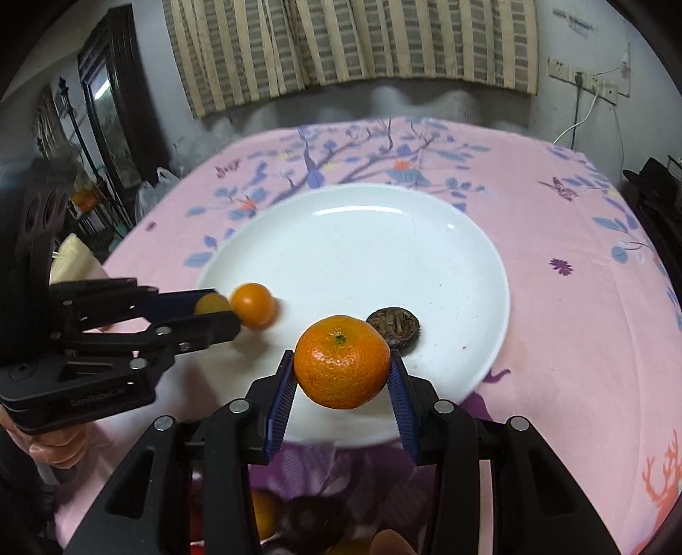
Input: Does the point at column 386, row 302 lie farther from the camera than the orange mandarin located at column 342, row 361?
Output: Yes.
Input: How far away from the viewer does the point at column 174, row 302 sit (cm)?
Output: 14.1 centimetres.
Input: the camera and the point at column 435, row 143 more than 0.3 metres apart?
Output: Yes.
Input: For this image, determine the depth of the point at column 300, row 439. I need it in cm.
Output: 11.9 centimetres.
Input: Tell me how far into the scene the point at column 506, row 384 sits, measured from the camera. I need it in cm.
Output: 14.7 centimetres.
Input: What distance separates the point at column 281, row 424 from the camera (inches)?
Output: 3.2 inches.
